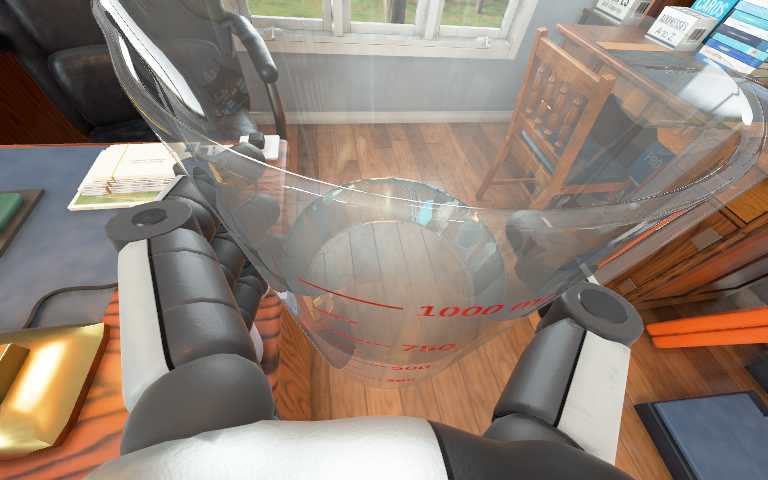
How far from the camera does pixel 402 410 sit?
1.010 metres

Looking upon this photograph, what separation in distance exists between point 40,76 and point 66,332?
987mm

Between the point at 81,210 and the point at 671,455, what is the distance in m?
1.752

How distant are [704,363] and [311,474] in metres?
1.895

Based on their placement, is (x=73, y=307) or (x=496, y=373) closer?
(x=73, y=307)

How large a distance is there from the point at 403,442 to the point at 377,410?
1131 mm

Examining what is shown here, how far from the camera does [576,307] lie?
0.269 ft

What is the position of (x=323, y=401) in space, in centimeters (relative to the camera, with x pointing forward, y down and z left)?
(100.5, 57.4, 21.5)

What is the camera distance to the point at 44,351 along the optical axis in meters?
0.325

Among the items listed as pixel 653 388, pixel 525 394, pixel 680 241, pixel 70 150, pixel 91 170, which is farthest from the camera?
pixel 653 388

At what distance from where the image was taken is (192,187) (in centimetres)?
8.2

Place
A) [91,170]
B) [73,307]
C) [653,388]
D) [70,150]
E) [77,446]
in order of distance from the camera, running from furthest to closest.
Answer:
[653,388] > [70,150] > [91,170] > [73,307] > [77,446]

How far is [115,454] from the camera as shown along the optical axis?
302 mm

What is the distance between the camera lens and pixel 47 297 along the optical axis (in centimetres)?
39.0

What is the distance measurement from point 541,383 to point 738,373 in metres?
1.937

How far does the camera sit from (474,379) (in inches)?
43.11

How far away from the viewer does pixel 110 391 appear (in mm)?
335

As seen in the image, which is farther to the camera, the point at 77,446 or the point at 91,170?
the point at 91,170

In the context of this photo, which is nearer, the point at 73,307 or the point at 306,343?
the point at 73,307

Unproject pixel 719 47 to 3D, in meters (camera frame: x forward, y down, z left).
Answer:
(1.159, -0.788, -1.374)

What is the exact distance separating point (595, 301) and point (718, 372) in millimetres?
1836

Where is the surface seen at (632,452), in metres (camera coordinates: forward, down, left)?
(0.996, 0.748, -0.874)

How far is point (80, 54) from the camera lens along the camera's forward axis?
2.749 feet
